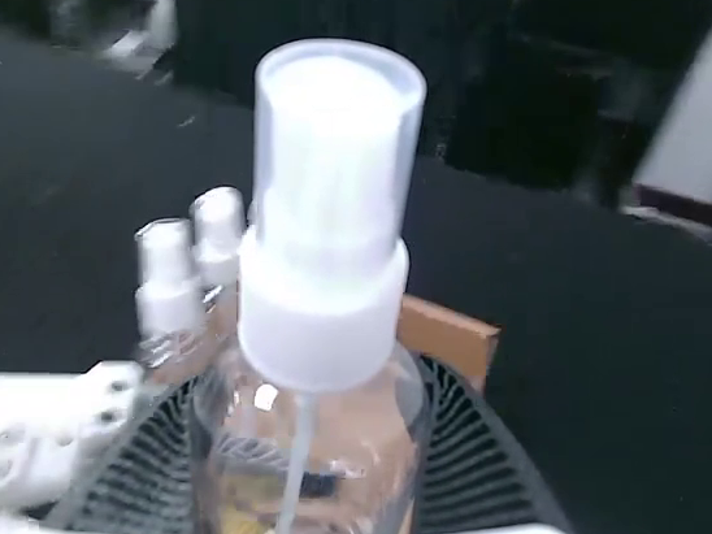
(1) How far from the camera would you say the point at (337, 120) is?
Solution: It's about 7.4 cm away.
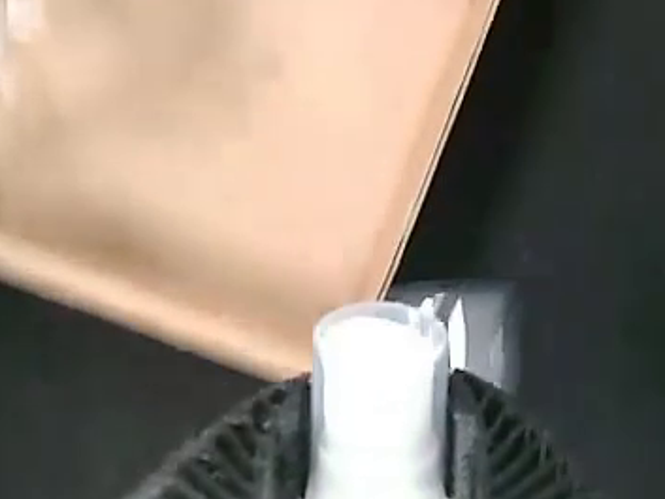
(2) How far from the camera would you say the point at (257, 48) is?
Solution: It's about 26.8 cm away.
